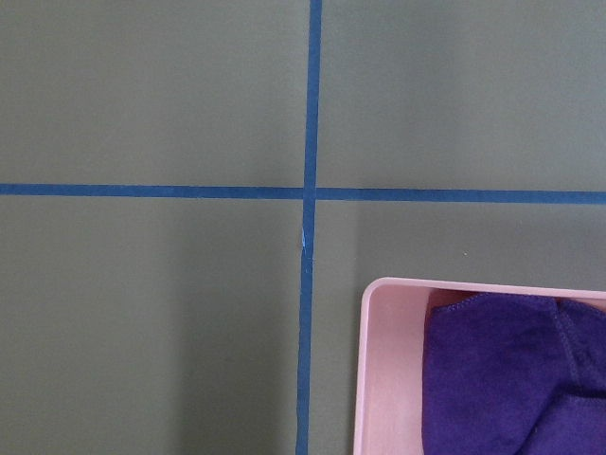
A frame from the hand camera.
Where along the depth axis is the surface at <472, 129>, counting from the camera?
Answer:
~36cm
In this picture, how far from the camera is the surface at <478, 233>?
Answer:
~35cm
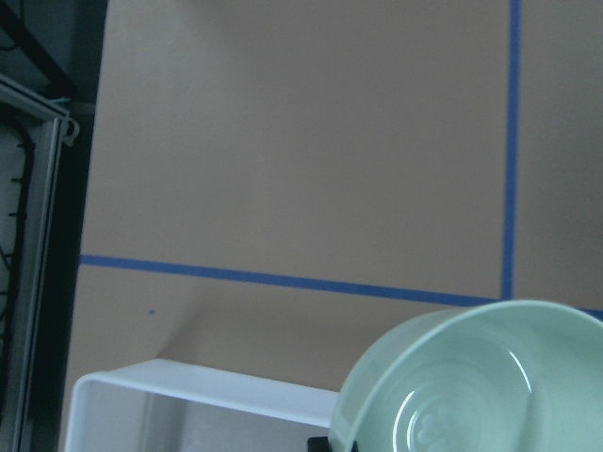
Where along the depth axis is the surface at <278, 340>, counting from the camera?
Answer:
~40cm
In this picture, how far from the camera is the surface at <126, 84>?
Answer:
~44cm
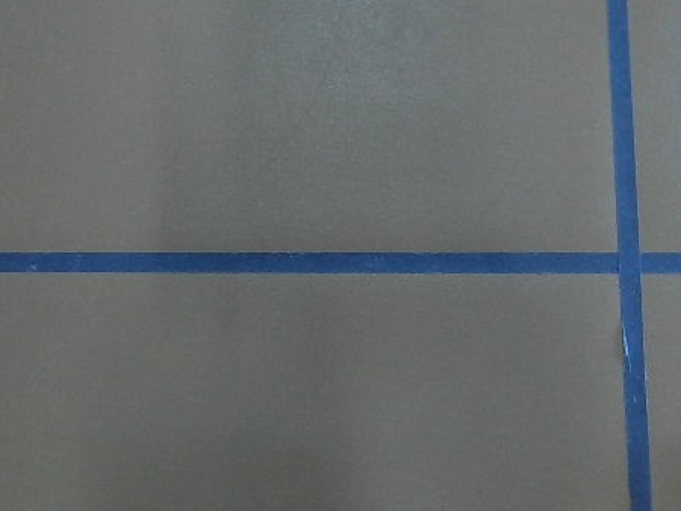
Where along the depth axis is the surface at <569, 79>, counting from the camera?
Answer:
~35cm
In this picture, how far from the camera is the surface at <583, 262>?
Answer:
~34cm
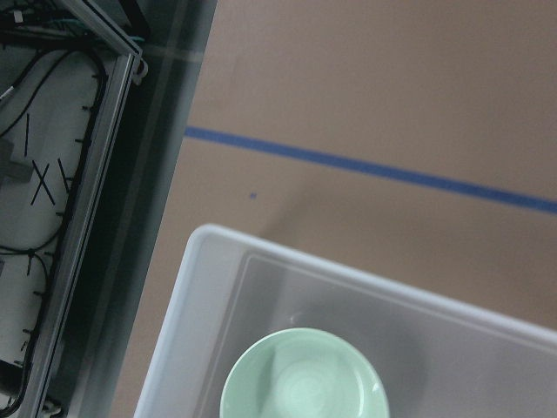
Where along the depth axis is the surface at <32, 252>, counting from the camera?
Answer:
~120cm
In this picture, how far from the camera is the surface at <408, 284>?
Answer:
~33cm
